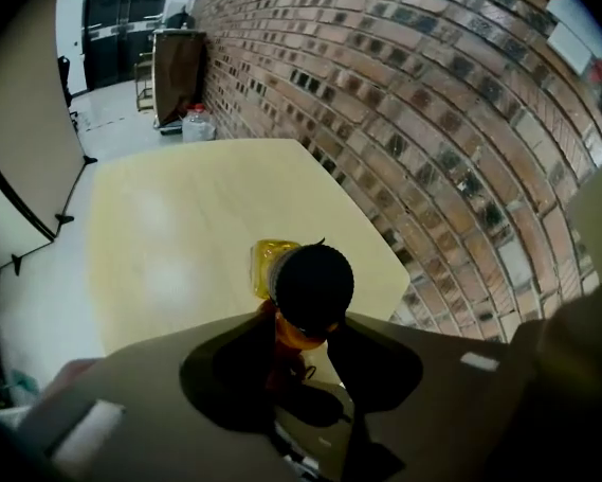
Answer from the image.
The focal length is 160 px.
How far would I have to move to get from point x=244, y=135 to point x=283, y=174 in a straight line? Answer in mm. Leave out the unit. 651
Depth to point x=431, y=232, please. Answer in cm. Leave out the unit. 32.8
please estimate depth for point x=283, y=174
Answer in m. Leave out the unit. 0.396
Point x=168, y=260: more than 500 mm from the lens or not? No.
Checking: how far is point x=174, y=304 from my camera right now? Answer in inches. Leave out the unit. 6.9
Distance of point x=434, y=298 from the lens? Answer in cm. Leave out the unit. 36.6
